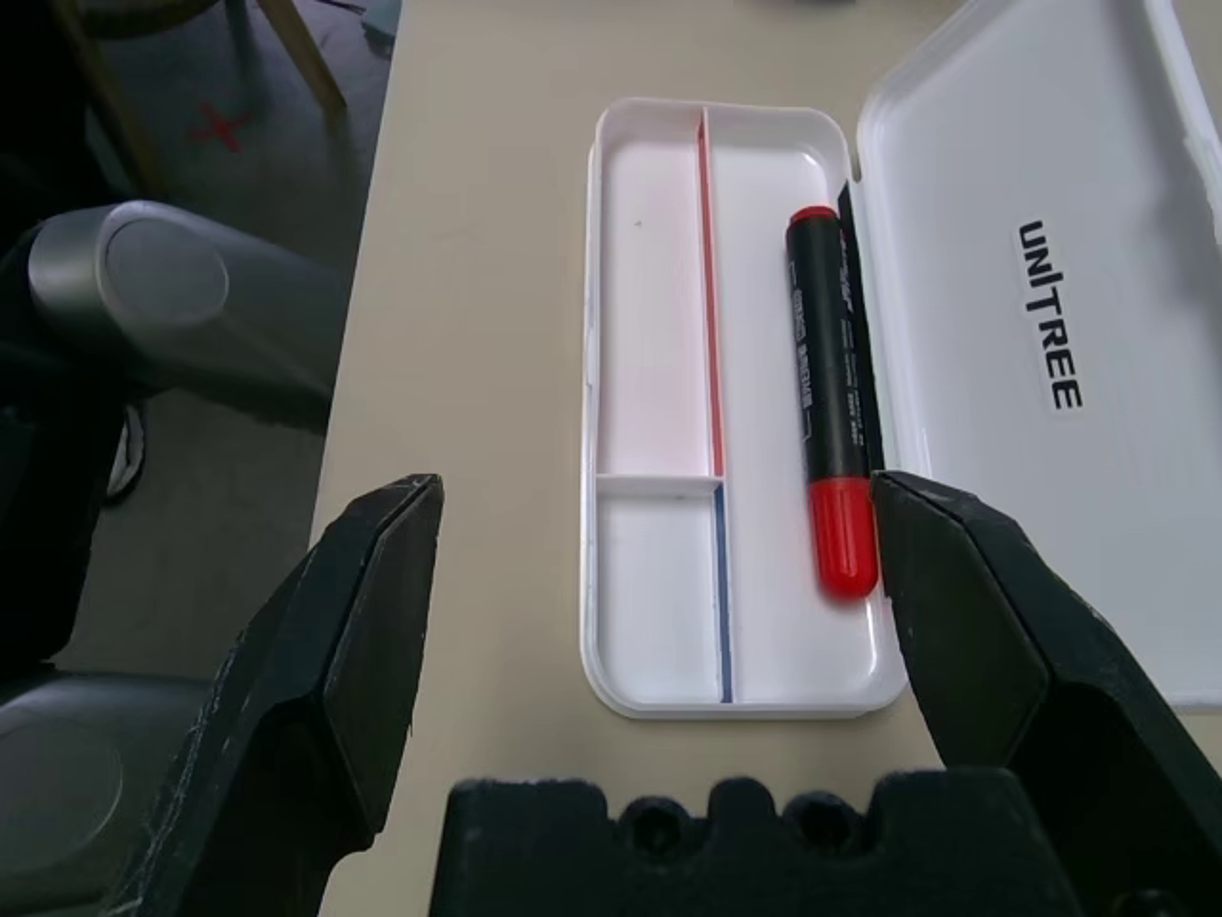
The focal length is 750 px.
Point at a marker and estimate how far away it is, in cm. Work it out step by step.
Position in the image: (831, 402)
Edges: (800, 407), (861, 401)
Size in pixels = sqrt((861 - 800)**2 + (407 - 401)**2) = 61 px
Real size ~ 1.7 cm
Depth = focal length * real size / size in pixels = 750 * 1.7 / 61 = 20.9 cm
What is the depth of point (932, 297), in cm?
22.1
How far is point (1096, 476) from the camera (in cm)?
17.3
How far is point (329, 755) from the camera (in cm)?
7.8
